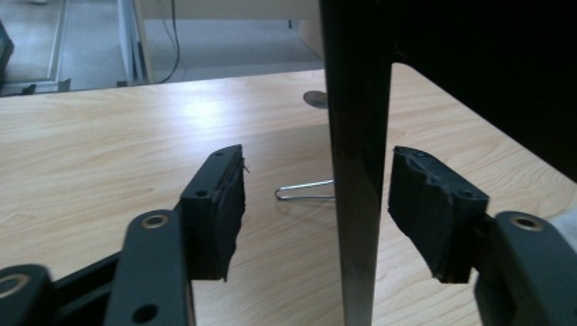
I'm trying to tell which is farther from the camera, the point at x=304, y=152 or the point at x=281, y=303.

the point at x=304, y=152

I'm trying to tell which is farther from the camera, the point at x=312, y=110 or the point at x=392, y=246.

the point at x=312, y=110

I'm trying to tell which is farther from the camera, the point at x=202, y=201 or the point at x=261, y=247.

the point at x=261, y=247

